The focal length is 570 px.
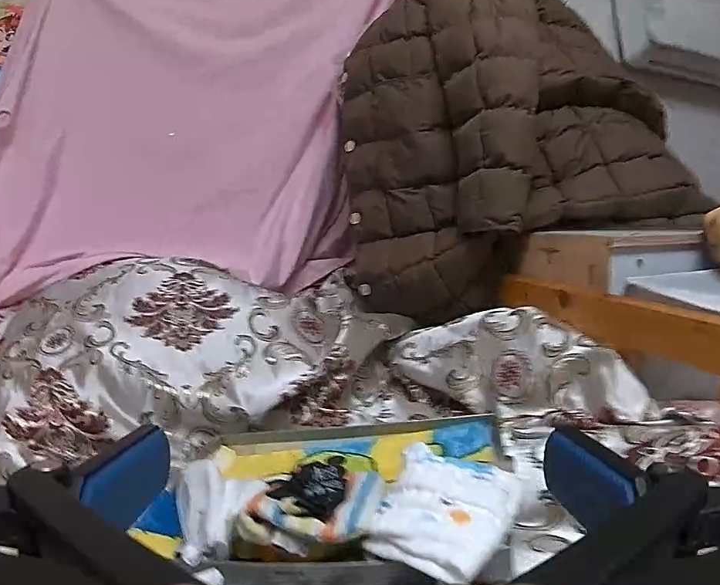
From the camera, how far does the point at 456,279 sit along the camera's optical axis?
92.4cm

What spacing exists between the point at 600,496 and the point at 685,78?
6.186 ft

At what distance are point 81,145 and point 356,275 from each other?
0.669 metres

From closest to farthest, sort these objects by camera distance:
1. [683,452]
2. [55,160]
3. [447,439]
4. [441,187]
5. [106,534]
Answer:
[106,534]
[683,452]
[447,439]
[441,187]
[55,160]

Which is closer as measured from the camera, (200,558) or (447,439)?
(200,558)

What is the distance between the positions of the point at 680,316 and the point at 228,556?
0.497 meters

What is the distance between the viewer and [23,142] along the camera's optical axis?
106.0 centimetres

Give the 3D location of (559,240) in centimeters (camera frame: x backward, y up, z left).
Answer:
(-81.2, 7.8, -29.3)

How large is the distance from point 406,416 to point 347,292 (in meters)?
0.502

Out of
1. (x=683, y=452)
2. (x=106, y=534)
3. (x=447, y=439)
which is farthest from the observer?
(x=447, y=439)

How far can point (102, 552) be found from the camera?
6.3 centimetres

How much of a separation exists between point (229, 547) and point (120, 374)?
36.8 cm

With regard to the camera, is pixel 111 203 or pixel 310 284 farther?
pixel 310 284

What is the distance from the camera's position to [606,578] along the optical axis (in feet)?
0.191

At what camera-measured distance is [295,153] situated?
1275mm

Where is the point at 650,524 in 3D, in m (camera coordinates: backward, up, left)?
(-0.069, -0.033, -0.041)

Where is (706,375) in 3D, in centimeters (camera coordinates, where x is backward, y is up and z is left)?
(-49.9, -8.2, -34.9)

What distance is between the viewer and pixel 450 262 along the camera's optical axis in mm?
924

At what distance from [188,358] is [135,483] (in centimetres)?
70.3

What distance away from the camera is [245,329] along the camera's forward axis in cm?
84.9

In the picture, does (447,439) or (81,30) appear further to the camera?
(81,30)

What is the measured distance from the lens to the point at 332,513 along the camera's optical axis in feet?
1.487

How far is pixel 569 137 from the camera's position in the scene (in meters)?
0.905
